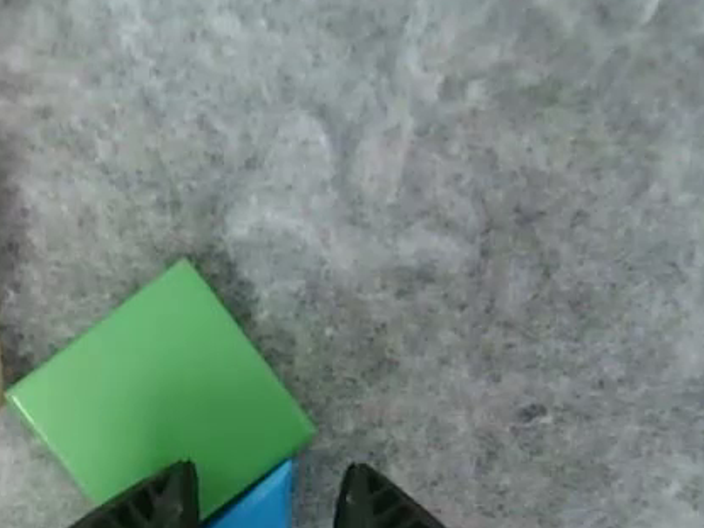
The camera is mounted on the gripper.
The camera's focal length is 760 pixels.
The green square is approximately 3.5 cm in width.
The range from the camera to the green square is 12.0 cm.
